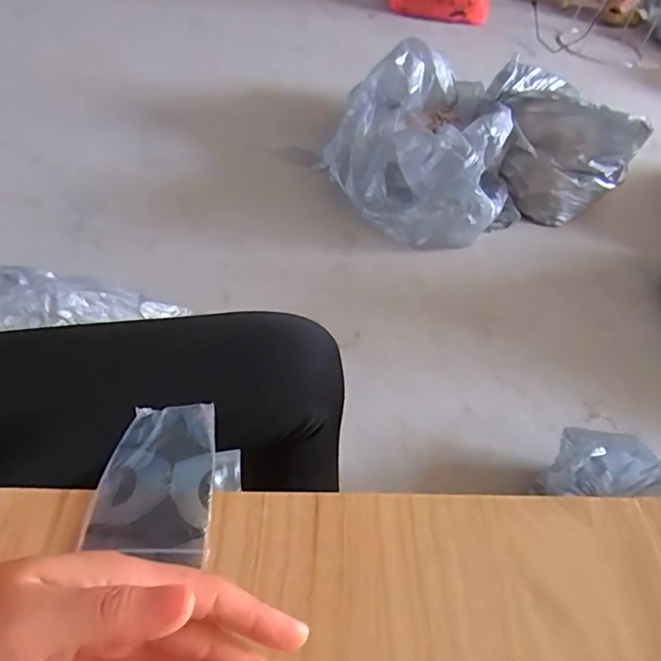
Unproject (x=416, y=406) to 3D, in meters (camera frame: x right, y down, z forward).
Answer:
(0.152, 0.134, 0.924)

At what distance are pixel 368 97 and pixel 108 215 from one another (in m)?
0.70

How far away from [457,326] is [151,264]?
66.0 centimetres

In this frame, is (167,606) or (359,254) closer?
(167,606)

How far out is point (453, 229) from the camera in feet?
3.88

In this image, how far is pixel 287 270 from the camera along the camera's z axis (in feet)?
3.49

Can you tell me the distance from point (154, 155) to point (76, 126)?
23.2 centimetres

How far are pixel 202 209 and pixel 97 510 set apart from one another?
103.3cm

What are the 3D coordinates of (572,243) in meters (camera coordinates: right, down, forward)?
(0.596, -0.214, 1.295)

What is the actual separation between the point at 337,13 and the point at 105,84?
94.7 centimetres

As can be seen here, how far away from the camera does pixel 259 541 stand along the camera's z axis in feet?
0.95

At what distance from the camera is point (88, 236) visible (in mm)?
1153

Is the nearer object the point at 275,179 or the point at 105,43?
the point at 275,179

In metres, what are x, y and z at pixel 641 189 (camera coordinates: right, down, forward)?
(0.895, -0.405, 1.510)

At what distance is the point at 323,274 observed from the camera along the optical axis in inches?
42.03

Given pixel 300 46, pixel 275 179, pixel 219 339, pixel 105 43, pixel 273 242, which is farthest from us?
pixel 300 46

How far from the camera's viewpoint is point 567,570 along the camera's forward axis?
0.29 meters

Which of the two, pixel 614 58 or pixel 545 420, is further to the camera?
pixel 614 58

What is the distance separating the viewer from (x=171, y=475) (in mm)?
297

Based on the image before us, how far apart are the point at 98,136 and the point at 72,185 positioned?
0.28 m

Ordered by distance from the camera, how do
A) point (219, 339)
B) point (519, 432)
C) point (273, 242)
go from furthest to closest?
point (273, 242), point (519, 432), point (219, 339)

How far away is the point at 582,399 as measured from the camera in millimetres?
1008

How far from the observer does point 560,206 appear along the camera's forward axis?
129.6 cm
